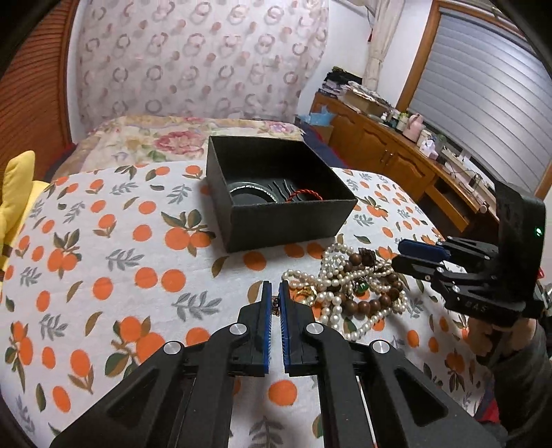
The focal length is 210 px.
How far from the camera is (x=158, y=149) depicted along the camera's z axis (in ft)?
2.613

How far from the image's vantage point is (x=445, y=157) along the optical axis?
47.49 inches

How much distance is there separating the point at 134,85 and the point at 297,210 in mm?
2042

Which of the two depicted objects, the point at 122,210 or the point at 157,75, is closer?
the point at 122,210

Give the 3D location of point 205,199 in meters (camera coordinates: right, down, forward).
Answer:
(-0.080, -0.040, 0.229)

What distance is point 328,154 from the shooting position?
1.149 meters

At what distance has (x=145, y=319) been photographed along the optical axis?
0.414ft

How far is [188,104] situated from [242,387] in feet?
6.880

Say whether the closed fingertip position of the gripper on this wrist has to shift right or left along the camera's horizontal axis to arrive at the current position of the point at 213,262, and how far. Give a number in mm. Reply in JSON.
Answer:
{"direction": "left", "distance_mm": 54}

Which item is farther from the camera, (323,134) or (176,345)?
(323,134)

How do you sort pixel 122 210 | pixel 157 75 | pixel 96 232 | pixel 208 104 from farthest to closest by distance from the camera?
pixel 208 104, pixel 157 75, pixel 122 210, pixel 96 232

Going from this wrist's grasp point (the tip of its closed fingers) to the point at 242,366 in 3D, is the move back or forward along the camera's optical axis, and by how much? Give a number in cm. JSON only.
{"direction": "back", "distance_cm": 6.4}

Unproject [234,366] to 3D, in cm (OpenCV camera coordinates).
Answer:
(-1.5, 4.9, 6.6)

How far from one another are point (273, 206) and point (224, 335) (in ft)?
0.354

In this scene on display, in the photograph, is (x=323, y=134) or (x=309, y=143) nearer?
(x=309, y=143)

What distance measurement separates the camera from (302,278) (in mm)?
186

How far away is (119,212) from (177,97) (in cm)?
190.1

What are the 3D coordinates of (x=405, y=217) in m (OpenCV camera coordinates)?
(0.236, -0.030, 0.334)

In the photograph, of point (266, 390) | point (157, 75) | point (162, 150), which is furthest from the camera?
point (157, 75)

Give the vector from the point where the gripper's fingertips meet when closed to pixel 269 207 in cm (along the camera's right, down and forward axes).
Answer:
(-0.5, -5.5, 3.1)

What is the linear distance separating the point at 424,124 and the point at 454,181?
2.387 ft

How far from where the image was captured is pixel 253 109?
1.838 metres

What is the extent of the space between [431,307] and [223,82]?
2.093 meters

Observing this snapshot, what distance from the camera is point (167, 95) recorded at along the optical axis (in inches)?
55.36

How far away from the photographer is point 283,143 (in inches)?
10.24

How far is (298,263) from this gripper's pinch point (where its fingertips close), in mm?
75

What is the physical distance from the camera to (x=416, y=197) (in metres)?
1.170
